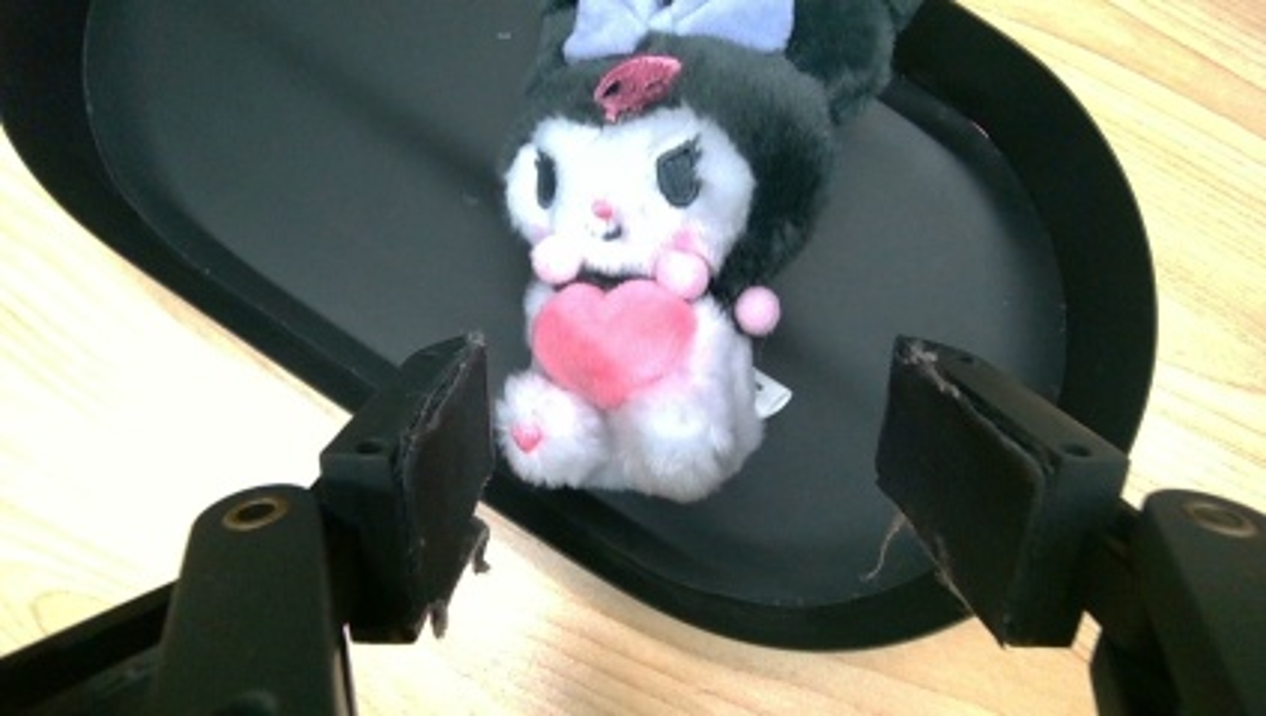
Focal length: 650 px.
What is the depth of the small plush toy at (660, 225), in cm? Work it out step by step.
Physical size ≈ 5.8 cm
Endpoints: (506, 187), (789, 258)
Size in pixels = √((789 − 506)² + (258 − 187)²) = 292 px
Depth = focal length × physical size ÷ size in pixels = 650 × 5.8 ÷ 292 = 12.9 cm
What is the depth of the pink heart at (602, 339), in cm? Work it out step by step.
Physical size ≈ 2.9 cm
Endpoints: (546, 374), (674, 296)
Size in pixels = √((674 − 546)² + (374 − 296)²) = 150 px
Depth = focal length × physical size ÷ size in pixels = 650 × 2.9 ÷ 150 = 12.6 cm
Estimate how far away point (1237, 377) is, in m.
0.17
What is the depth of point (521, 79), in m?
0.18
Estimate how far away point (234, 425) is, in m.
0.17
